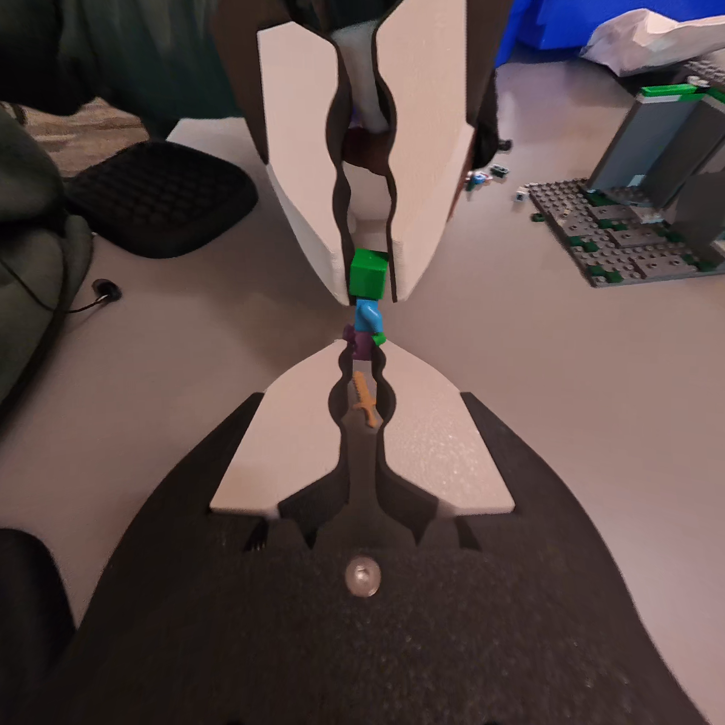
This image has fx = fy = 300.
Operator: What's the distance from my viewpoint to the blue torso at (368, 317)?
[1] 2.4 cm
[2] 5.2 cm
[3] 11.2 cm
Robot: [3]
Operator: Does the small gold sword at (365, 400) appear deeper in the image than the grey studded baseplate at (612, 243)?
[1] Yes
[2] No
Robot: [2]
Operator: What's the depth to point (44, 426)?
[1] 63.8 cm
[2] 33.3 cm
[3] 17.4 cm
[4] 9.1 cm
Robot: [3]
